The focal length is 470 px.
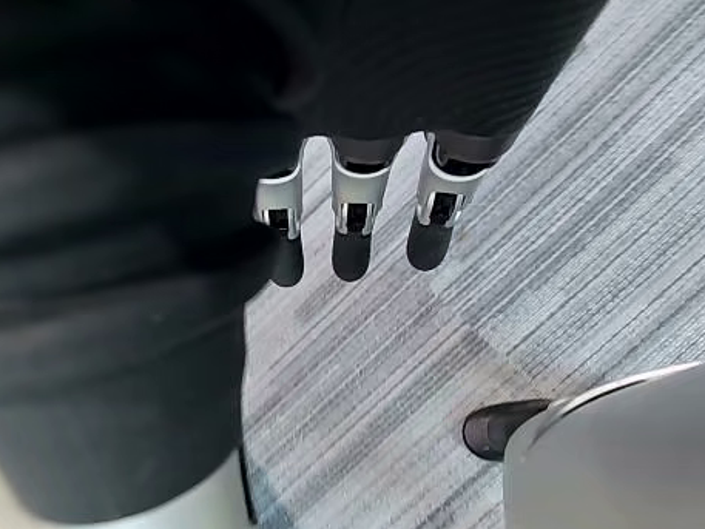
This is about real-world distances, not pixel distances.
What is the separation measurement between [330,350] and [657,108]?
1.618ft

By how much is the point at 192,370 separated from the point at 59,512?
0.024 metres

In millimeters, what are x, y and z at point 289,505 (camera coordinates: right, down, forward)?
(-81, 309, 571)

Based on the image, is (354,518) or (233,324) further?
(354,518)

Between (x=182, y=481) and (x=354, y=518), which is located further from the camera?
(x=354, y=518)

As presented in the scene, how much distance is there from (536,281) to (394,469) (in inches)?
11.14

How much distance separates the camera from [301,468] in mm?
581

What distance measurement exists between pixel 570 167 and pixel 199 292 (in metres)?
0.636

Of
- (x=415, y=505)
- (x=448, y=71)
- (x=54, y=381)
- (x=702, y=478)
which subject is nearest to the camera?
(x=54, y=381)

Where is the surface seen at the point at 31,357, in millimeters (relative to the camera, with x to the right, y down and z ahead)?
(-34, 10, 47)

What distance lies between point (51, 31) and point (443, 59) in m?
0.050

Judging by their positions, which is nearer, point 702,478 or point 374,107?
point 374,107

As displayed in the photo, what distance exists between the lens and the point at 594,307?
0.554 m

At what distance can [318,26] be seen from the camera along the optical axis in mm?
56

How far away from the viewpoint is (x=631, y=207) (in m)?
0.579

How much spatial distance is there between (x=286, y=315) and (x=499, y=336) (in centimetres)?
28.1

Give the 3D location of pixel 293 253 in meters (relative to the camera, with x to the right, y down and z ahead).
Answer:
(-0.021, -0.004, 0.166)

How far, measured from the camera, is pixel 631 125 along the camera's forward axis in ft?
2.002

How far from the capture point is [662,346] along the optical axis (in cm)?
52.6

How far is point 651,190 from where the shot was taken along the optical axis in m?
0.580

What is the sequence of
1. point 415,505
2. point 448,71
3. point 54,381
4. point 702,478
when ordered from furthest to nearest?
point 415,505, point 702,478, point 448,71, point 54,381

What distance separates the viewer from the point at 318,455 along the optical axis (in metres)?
0.580

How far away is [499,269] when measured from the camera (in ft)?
1.950
